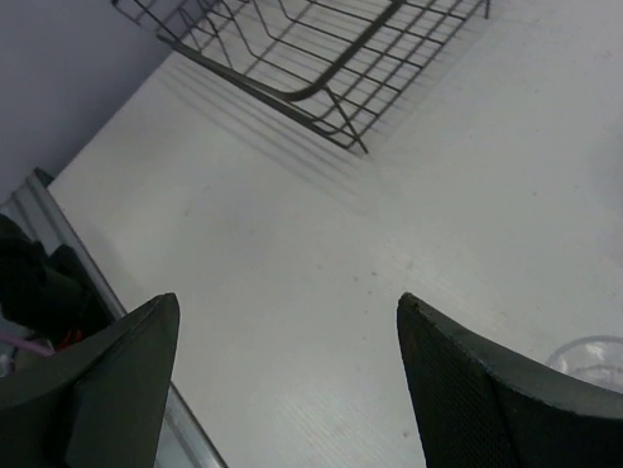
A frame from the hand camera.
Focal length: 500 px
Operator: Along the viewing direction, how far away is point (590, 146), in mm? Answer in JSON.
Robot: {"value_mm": 374}
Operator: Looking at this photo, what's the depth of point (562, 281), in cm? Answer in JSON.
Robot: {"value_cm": 33.7}
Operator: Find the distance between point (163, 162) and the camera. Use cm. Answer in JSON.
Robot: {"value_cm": 58.8}
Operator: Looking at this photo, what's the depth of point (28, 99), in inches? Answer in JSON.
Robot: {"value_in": 25.6}
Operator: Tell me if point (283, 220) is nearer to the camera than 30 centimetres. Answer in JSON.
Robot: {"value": false}
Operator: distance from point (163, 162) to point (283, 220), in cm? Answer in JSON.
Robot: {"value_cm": 20.8}
